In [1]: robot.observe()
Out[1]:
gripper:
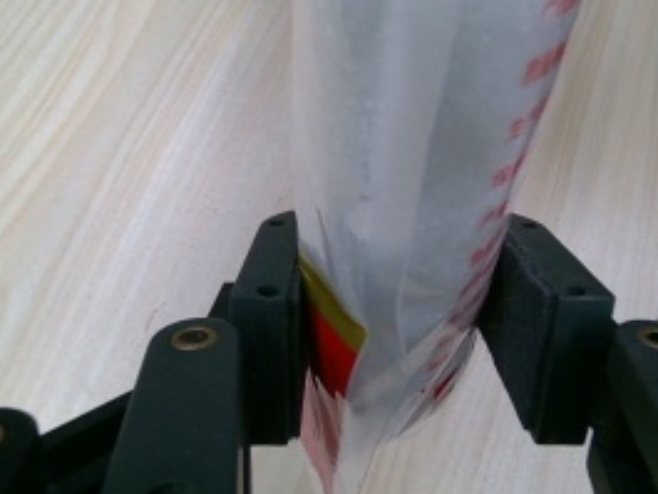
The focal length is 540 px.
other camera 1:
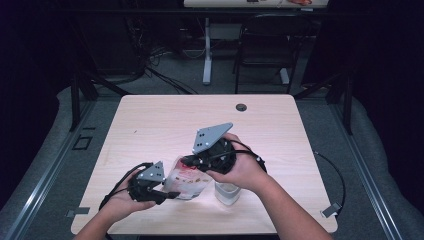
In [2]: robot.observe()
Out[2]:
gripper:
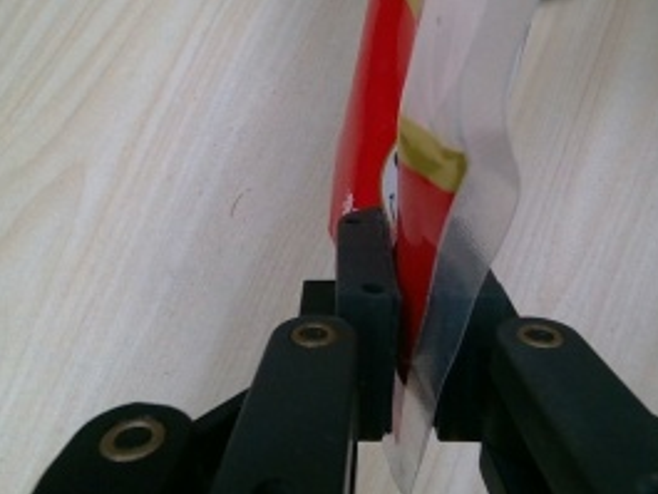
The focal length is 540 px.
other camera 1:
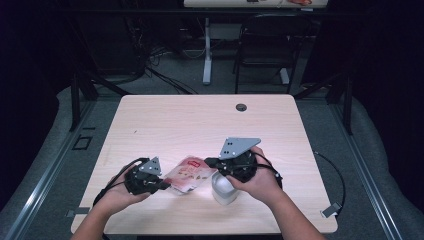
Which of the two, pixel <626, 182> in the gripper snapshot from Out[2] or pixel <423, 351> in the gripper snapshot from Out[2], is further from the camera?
Pixel <626, 182> in the gripper snapshot from Out[2]
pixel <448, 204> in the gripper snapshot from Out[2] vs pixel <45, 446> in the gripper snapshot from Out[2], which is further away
Pixel <45, 446> in the gripper snapshot from Out[2]
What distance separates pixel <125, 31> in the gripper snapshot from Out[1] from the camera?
Approx. 26.1 centimeters
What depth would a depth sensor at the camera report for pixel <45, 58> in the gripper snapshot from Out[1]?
Approx. 25.5 centimeters
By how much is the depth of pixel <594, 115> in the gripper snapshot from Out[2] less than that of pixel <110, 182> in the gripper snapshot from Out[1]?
3.3 centimeters
